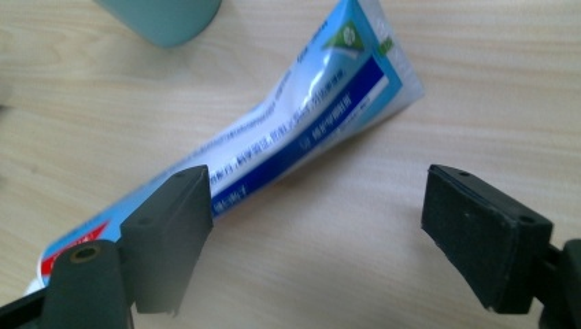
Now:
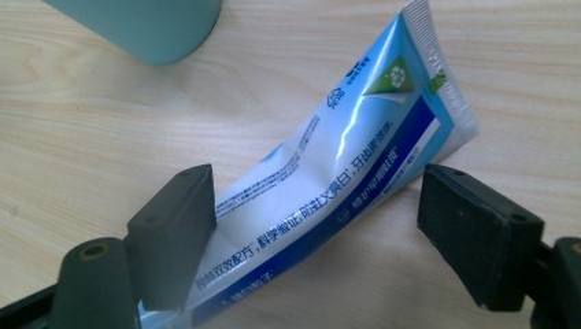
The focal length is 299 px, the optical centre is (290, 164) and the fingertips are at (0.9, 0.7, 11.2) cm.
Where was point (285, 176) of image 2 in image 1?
[264, 120]
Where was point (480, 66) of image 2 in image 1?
[427, 43]
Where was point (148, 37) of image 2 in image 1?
[159, 19]
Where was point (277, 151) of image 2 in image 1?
[260, 104]
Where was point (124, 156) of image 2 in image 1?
[133, 121]
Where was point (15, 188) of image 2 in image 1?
[36, 150]
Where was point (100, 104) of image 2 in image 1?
[114, 80]
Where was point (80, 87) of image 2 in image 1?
[97, 66]
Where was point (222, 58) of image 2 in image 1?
[220, 40]
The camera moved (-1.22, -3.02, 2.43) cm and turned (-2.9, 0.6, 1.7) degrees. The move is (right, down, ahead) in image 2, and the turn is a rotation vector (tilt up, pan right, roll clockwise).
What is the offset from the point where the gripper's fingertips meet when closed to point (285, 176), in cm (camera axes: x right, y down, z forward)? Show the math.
In image 1: (264, 120)
Lens distortion: small
Without the rotation = (264, 120) rotated by (2.9, -0.6, -1.7) degrees = (259, 105)
Shift in y = 105 − 176 = -71 px
Pixels from centre = 105 − 164 = -59 px
Depth = (focal length × move down − pixels from centre × move ahead) ÷ shift = (299 × (-3.02) − (-59) × 2.43) ÷ (-71) = (-902.98 − (-143.37)) ÷ (-71) = -759.61 ÷ (-71) = 10.7 cm
Right of the camera = (x − centre x) × depth ÷ focal length = (285 − 290) × 10.7 ÷ 299 = -0.2 cm
Down from the camera = (y − centre y) × depth ÷ focal length = (176 − 164) × 10.7 ÷ 299 = 0.4 cm
From the fingertips = (right, down, depth) − fingertips = (-0.2, 0.4, 10.7) − (0.9, 0.7, 11.2) = (-1.1, -0.3, -0.5) cm
Between the fingers? yes
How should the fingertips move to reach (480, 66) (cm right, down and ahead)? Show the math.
In image 1: (427, 43)
Lens distortion: small
Without the rotation = (427, 43) rotated by (2.9, -0.6, -1.7) degrees = (422, 22)
Shift in x = 422 − 480 = -58 px
Pixels from centre = 422 − 290 = 132 px
Depth = (focal length × move right − pixels from centre × move ahead) ÷ shift = (299 × (-1.22) − 132 × 2.43) ÷ (-58) = (-364.78 − 320.76) ÷ (-58) = -685.54 ÷ (-58) = 11.8 cm
Right of the camera = (x − centre x) × depth ÷ focal length = (480 − 290) × 11.8 ÷ 299 = 7.5 cm
Down from the camera = (y − centre y) × depth ÷ focal length = (66 − 164) × 11.8 ÷ 299 = -3.9 cm
From the fingertips = (right, down, depth) − fingertips = (7.5, -3.9, 11.8) − (0.9, 0.7, 11.2) = (6.6, -4.6, 0.6) cm
Between the fingers? no
